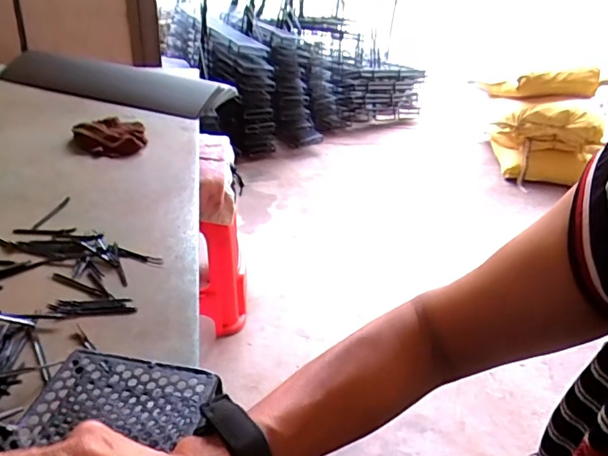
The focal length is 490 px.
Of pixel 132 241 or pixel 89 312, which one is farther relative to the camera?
pixel 132 241

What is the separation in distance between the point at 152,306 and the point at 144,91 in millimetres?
811

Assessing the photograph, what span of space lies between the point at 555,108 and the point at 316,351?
153.2 centimetres

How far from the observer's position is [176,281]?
68.2 centimetres

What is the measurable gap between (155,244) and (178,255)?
0.134 feet

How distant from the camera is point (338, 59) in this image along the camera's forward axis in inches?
93.34

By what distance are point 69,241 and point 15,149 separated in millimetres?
364

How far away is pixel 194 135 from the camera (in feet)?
3.529

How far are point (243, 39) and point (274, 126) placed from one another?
39.9 cm

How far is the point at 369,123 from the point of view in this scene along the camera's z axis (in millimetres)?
2441

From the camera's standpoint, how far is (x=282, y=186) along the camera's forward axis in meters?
1.970

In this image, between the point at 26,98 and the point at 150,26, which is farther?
the point at 150,26

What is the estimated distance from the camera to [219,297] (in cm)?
132.3

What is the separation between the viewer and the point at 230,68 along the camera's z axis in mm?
1846

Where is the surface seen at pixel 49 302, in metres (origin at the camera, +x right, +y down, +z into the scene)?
(-0.326, 0.095, 0.631)

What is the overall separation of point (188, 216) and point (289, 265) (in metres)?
0.806

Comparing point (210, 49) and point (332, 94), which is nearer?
point (210, 49)

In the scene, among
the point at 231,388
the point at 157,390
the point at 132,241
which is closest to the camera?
the point at 157,390

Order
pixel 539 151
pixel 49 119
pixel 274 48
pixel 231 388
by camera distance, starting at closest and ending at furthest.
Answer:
pixel 49 119 < pixel 231 388 < pixel 274 48 < pixel 539 151

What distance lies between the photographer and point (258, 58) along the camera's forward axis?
179.2cm

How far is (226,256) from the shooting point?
127.6 centimetres

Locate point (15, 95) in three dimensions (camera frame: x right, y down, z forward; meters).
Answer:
(-0.690, -0.317, 1.176)

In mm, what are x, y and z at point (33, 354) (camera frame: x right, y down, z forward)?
(-307, 143, 558)
